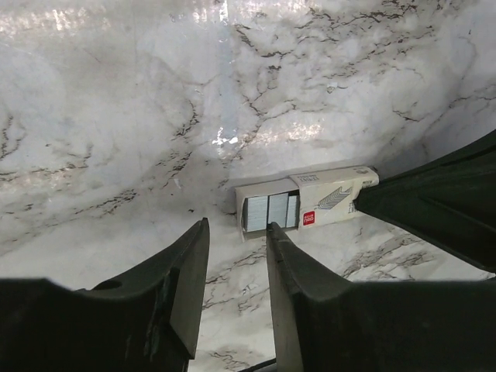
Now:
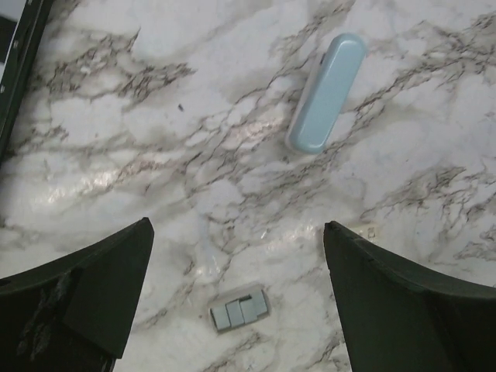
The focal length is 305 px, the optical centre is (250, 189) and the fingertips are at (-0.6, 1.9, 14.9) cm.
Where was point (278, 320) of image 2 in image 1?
[301, 232]
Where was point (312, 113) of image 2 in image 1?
out of view
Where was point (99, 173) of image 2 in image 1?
out of view
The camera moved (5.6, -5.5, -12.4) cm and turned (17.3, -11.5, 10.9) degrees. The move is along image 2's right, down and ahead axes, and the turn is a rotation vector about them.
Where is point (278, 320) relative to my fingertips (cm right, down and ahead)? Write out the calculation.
Match in image 1: (301, 232)
Lens distortion: small
Without the rotation = (301, 232) rotated by (-17.3, 11.5, -10.9) degrees = (394, 320)
Shift in x = 394 - 278 = 116 px
Pixels from centre = 394 - 250 = 144 px
Depth = (focal length × move right - pixels from centre × move ahead) / shift = (305 × 5.6 - 144 × (-12.4)) / 116 = (1708 - (-1785.6)) / 116 = 3493.6 / 116 = 30.1 cm
Right of the camera = (x - centre x) × depth / focal length = (278 - 250) × 30.1 / 305 = 2.8 cm
Down from the camera = (y - centre y) × depth / focal length = (320 - 189) × 30.1 / 305 = 12.9 cm
Offset = (right, down, depth) - fingertips = (2.8, 12.9, 30.1) - (-0.6, 1.9, 14.9) = (3.4, 11.0, 15.2) cm
Between the fingers? no
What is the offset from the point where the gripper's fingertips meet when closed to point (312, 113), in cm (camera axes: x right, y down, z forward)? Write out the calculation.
Match in image 1: out of view, so can't triangulate
Estimated depth ≈ 25.5 cm
Right of the camera = (x - centre x) × depth / focal length = (312 - 250) × 25.5 / 305 = 5.2 cm
Down from the camera = (y - centre y) × depth / focal length = (113 - 189) × 25.5 / 305 = -6.4 cm
Offset = (right, down, depth) - fingertips = (5.2, -6.4, 25.5) - (-0.6, 1.9, 14.9) = (5.8, -8.3, 10.6) cm
Between the fingers? no
